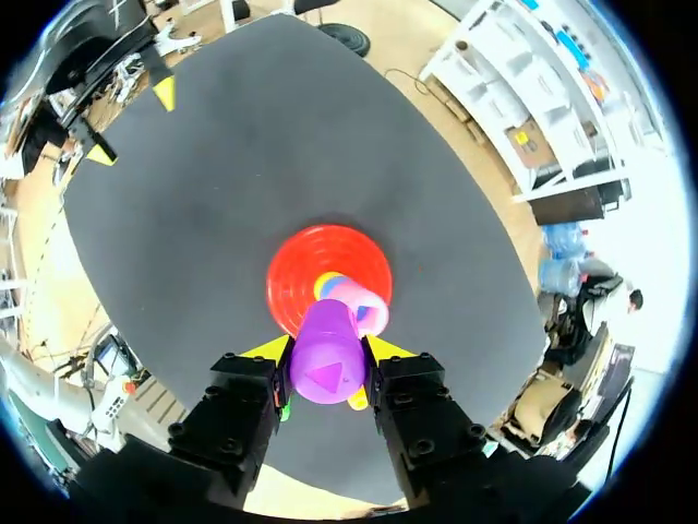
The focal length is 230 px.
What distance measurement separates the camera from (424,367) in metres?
0.075

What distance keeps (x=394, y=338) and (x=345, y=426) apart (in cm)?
18.1

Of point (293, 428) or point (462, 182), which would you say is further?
point (462, 182)

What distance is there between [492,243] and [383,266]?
0.807 feet

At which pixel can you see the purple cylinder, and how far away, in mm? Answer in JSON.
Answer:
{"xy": [326, 369], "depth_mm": 74}

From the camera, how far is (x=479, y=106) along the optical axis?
1.010 meters

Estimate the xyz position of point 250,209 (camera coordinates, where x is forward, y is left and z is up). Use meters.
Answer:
(0.300, 0.118, 0.063)

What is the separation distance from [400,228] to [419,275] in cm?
7.8

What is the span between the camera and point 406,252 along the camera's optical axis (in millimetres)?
337

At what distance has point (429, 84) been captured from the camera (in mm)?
1158

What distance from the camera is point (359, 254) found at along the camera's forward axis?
0.303m

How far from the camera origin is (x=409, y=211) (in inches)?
13.36

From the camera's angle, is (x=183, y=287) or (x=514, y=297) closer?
(x=183, y=287)

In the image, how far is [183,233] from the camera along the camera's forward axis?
0.927 feet

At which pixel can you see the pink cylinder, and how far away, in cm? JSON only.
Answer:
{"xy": [366, 301], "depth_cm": 15.8}

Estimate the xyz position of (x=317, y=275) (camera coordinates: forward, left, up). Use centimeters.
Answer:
(29.2, 2.3, -2.6)

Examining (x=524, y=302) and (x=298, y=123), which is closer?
(x=298, y=123)

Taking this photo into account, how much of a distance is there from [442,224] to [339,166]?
0.189m

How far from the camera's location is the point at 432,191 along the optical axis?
34.7 centimetres
